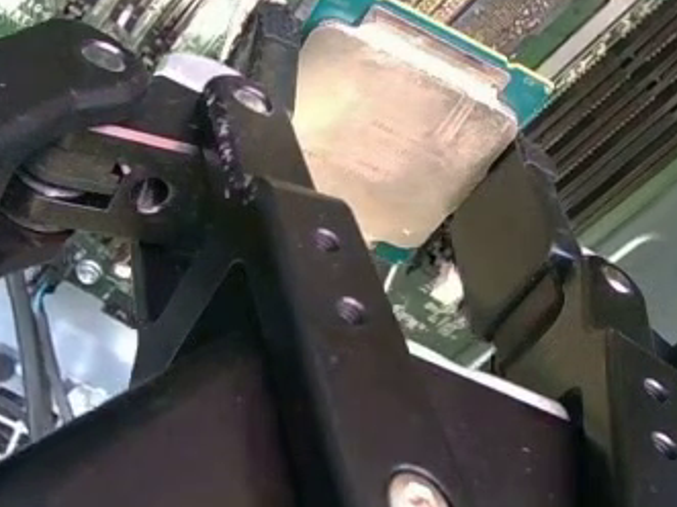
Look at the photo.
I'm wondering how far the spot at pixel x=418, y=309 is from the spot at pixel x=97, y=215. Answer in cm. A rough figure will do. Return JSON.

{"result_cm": 17}

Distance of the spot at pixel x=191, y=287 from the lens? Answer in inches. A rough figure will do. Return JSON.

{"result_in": 4}

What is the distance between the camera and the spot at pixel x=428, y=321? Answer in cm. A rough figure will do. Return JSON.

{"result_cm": 26}

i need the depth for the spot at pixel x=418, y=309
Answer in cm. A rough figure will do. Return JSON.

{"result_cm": 26}

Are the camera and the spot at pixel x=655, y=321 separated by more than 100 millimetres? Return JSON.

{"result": true}

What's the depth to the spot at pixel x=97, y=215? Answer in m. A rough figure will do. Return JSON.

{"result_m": 0.10}

